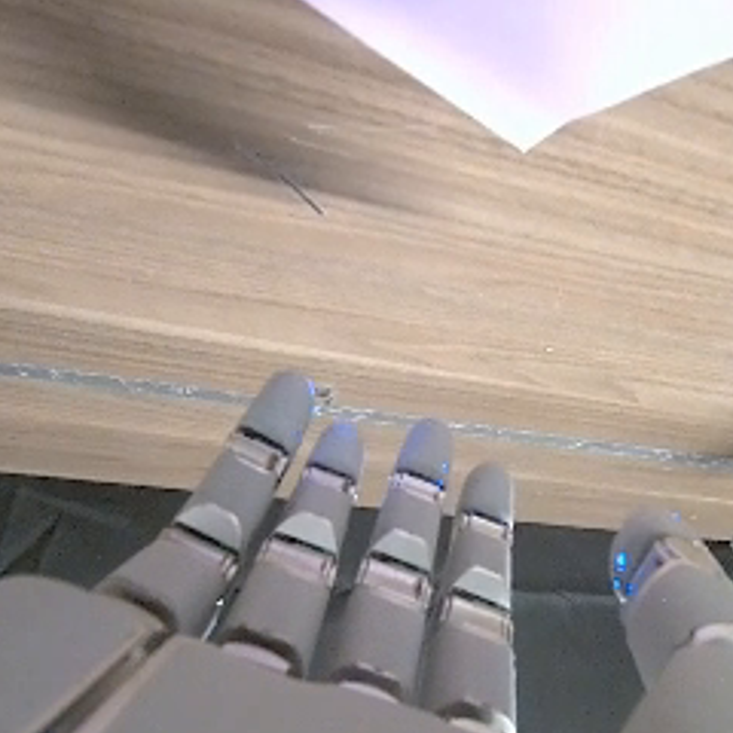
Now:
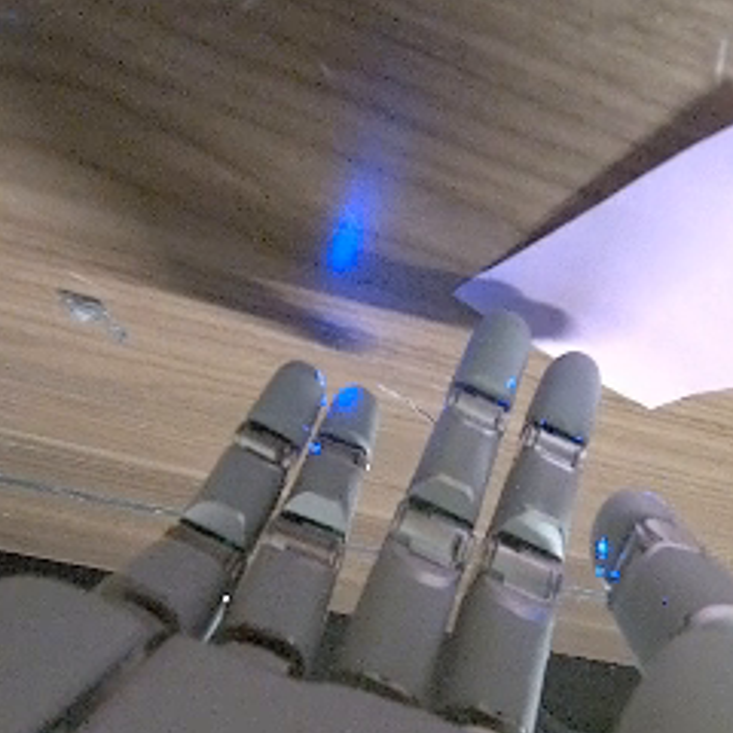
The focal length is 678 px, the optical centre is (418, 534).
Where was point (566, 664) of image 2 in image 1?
hidden
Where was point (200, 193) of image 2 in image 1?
out of view
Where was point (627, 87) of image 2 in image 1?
out of view
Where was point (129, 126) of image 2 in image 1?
out of view
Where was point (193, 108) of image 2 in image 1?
out of view
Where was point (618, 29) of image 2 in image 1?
out of view
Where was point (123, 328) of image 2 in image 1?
out of view
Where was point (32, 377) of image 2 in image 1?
out of view
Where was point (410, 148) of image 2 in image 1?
out of view
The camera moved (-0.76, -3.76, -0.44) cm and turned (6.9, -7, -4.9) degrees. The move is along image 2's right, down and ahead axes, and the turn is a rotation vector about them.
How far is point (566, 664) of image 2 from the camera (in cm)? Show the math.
In image 1: hidden, so can't triangulate
Depth: about 69.8 cm
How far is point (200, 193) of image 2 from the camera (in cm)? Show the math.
In image 1: out of view, so can't triangulate
Depth: about 14.1 cm
